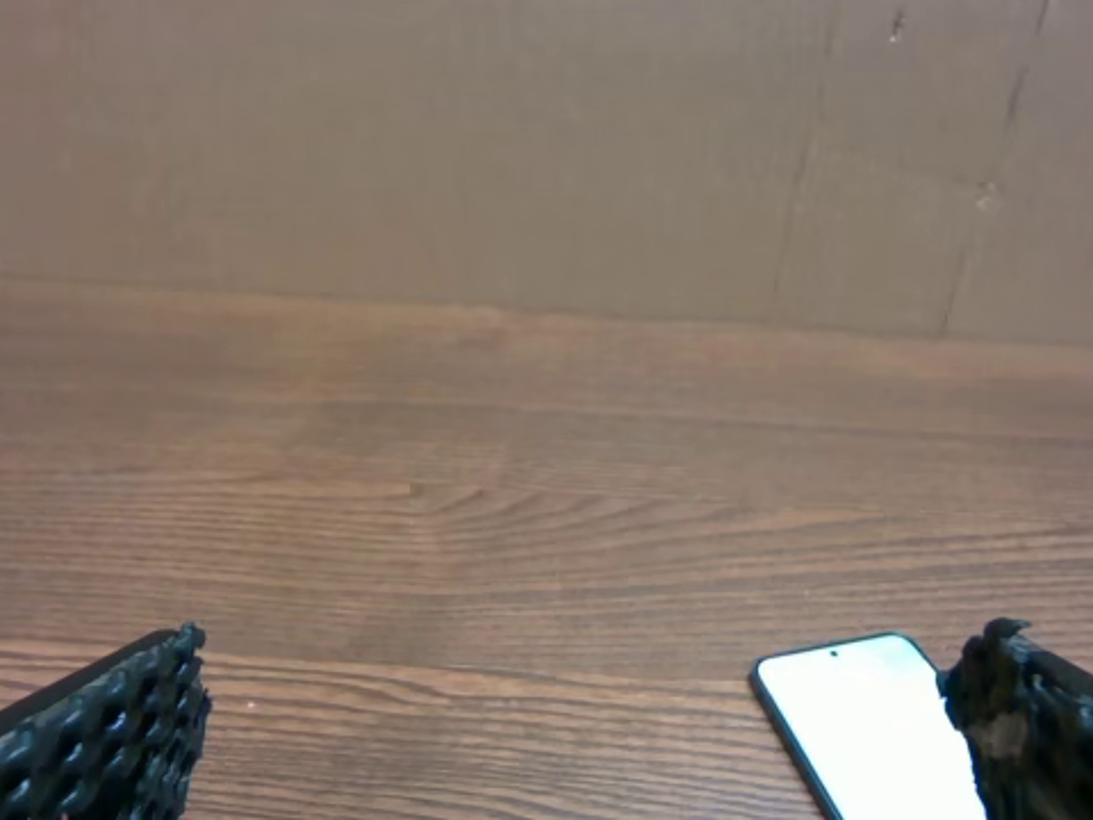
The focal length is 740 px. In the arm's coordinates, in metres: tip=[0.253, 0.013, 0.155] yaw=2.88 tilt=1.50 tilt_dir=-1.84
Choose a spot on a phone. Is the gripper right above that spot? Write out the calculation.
Phone: at (864, 711)
Going straight down, the gripper lands: below the picture
Gap right in the picture ≈ 0.131 m
Gap up in the picture ≈ 0.123 m
Picture right, in the arm's axes = (cos(yaw), sin(yaw)) = (cos(2.88), sin(2.88)) = (-0.966, 0.259)
Picture up, in the arm's axes = (-sin(yaw), cos(yaw)) = (-0.259, -0.966)
Move = gap right × picture right + gap up × picture up = 0.131 × (-0.966, 0.259) + 0.123 × (-0.259, -0.966) = (-0.158, -0.085) m
Target = tip + move = (0.253, 0.013) + (-0.158, -0.085) = (0.095, -0.072) m
Distance to move = √((-0.158)² + (-0.085)²) = 0.179 m
Lined up (within 0.02 m)? 0.179 ≥ 0.02, so no
